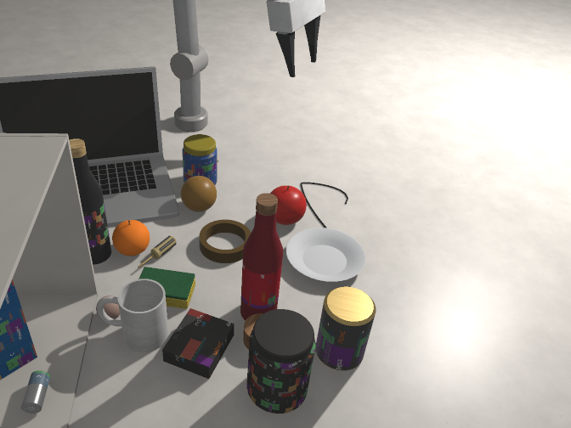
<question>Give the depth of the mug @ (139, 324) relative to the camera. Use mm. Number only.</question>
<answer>771</answer>
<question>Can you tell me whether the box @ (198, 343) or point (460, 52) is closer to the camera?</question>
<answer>box @ (198, 343)</answer>
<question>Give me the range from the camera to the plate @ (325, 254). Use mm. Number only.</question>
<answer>1015</answer>
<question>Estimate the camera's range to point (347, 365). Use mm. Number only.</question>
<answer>807</answer>
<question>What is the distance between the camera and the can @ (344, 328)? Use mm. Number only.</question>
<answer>757</answer>
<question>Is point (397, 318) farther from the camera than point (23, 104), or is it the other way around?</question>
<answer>point (23, 104)</answer>
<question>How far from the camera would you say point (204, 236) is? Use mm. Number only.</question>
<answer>995</answer>
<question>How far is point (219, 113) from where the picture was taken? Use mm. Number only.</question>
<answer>1421</answer>
